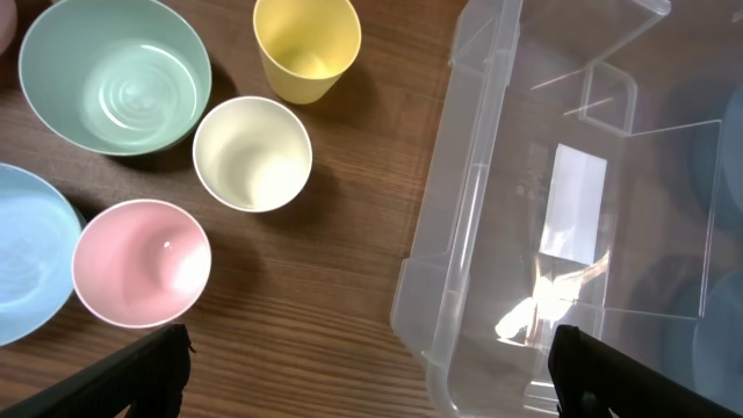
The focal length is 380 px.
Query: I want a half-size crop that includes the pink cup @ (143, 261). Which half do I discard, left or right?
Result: Right.
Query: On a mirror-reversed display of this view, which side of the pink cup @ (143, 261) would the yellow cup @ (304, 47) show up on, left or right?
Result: Left.
